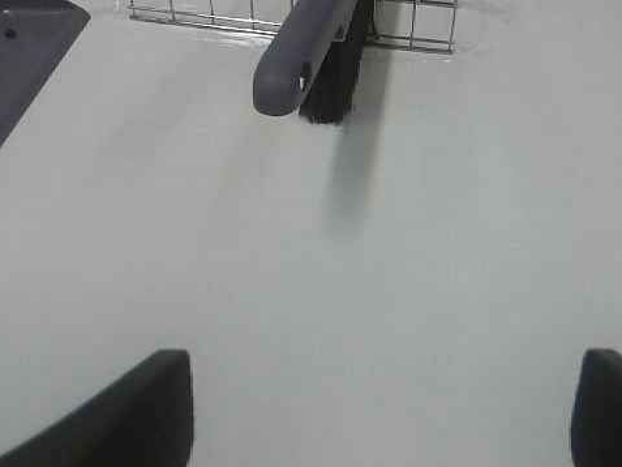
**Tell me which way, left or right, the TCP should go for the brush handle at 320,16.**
Looks like left.

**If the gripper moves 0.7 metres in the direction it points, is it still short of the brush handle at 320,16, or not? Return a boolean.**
false

